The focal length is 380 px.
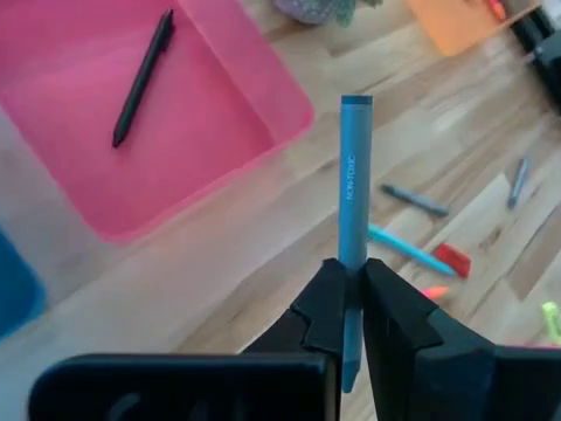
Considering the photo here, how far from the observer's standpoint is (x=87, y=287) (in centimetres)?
29.0

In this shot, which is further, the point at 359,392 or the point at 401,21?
the point at 401,21

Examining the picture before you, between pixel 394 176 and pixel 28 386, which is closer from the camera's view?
pixel 28 386

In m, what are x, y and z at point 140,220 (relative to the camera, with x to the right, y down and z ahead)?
(-0.110, 0.008, 0.314)

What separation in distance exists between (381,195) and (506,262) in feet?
0.61

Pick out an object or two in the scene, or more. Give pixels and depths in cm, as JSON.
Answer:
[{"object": "blue crayon", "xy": [353, 176], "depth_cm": 9.3}]

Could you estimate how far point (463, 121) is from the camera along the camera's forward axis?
0.46 meters

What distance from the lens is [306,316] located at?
0.231ft

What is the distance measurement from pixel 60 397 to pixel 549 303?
53.6cm

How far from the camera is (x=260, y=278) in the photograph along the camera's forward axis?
1.086ft

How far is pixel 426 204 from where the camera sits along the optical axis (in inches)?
15.91

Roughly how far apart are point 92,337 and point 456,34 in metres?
0.55

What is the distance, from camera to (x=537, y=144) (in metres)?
0.50

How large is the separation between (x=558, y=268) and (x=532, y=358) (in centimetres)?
54.1

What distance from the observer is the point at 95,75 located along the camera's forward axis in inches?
13.00

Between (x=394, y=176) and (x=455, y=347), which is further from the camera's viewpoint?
(x=394, y=176)

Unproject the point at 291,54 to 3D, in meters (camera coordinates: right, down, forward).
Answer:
(0.013, -0.164, 0.400)

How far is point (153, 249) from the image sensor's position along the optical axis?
1.019 feet
